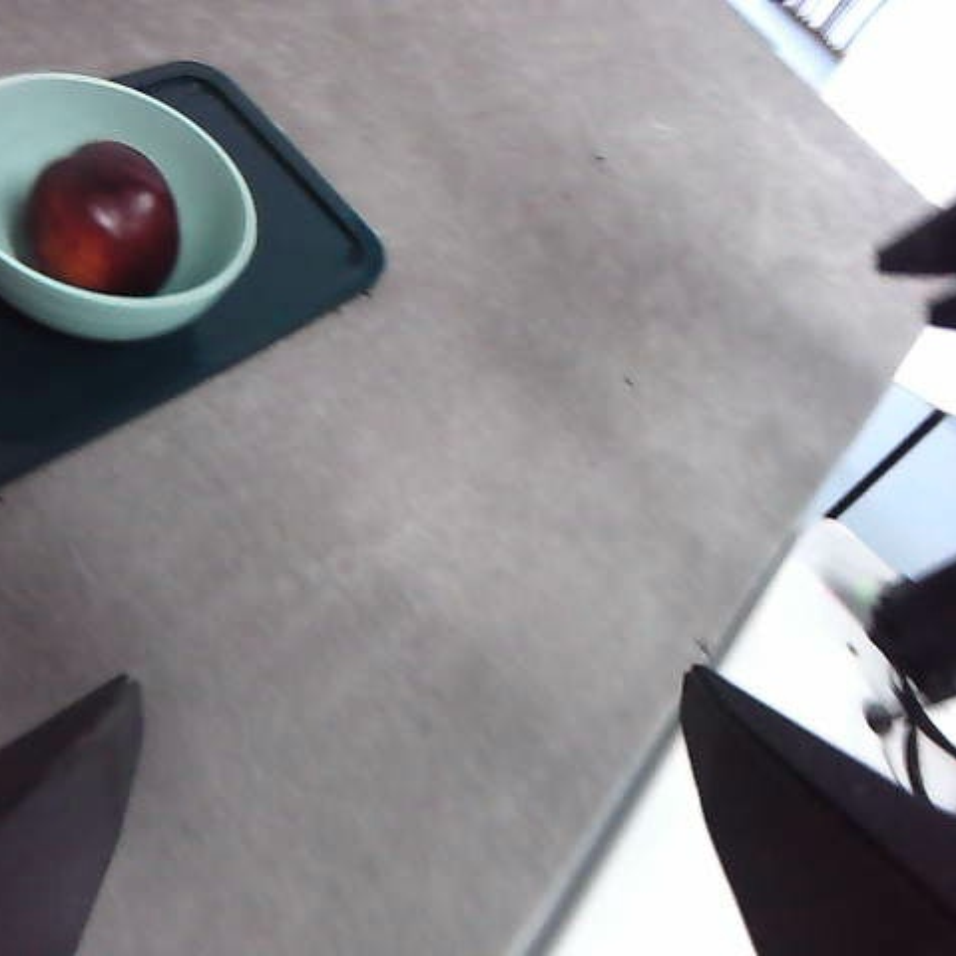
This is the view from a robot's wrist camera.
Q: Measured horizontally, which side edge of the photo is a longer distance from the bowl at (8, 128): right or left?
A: Right.
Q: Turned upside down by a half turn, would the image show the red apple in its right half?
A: Yes.
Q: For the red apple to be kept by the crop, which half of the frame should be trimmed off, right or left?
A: Right.
